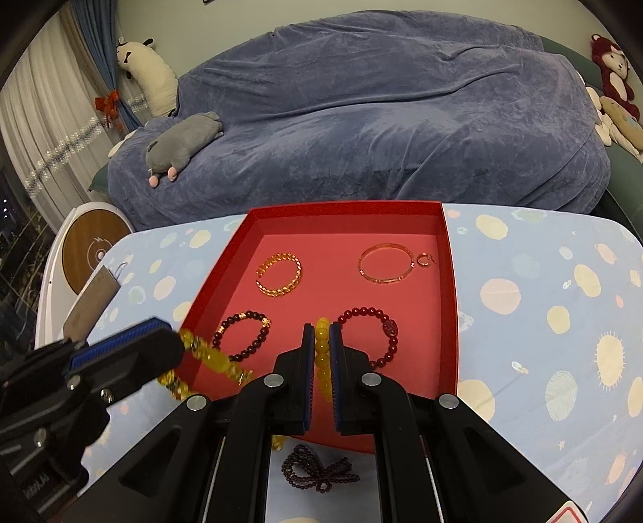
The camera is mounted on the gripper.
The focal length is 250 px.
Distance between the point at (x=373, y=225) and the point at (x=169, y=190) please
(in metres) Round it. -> 0.96 m
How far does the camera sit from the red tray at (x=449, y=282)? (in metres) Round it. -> 0.19 m
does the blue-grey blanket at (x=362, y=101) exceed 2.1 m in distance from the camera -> no
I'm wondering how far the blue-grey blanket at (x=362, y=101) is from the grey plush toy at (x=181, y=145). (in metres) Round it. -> 0.78 m
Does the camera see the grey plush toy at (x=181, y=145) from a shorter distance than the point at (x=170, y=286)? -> no
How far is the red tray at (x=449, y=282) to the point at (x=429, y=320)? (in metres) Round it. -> 0.04 m
